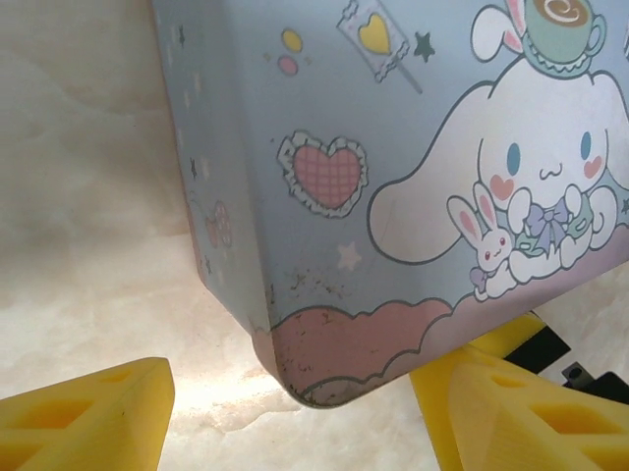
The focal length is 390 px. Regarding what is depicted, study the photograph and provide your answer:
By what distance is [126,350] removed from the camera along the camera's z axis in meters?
0.133

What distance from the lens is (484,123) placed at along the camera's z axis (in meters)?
0.086

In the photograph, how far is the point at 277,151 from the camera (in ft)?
0.226

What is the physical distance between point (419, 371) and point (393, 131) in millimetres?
63

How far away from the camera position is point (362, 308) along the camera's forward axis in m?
0.079

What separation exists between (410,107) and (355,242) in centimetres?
3.0

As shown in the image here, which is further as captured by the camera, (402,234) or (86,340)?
(86,340)

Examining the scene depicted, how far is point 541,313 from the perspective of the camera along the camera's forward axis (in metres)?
0.255

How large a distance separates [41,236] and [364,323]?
0.101 m

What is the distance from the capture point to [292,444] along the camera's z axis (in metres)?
0.174

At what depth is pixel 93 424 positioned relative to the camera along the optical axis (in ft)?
0.203

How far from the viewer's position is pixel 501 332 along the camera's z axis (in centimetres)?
16.9

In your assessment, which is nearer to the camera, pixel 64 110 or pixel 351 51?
pixel 351 51

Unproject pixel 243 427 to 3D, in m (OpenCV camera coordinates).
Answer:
(-0.027, 0.079, 0.160)

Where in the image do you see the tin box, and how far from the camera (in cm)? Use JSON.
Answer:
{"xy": [334, 196], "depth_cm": 7.3}

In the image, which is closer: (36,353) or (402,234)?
(402,234)

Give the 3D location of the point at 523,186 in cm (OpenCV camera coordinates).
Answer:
(5.2, -1.3, 9.3)
